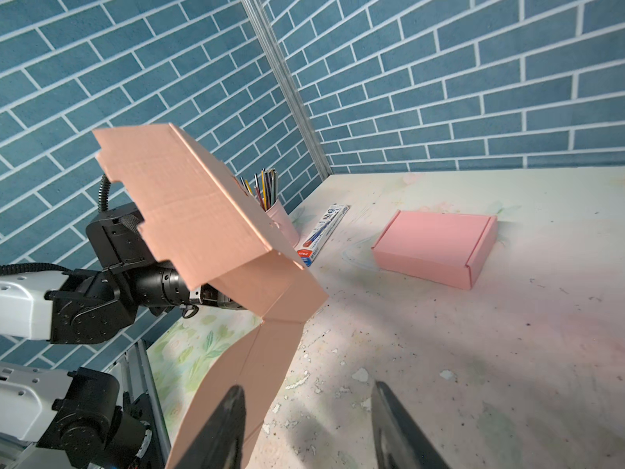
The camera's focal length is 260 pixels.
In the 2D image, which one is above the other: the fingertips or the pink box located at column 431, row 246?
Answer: the pink box located at column 431, row 246
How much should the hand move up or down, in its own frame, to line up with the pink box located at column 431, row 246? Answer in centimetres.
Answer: down 9.1 cm
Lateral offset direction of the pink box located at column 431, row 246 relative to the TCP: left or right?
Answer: right
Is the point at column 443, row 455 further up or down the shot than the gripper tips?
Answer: down
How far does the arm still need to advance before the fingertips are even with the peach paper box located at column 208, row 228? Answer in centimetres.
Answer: 4.1 cm
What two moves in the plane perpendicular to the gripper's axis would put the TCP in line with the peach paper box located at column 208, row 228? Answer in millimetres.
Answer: left 39 mm / up 43 mm
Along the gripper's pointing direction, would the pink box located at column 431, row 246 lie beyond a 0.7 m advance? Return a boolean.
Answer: false
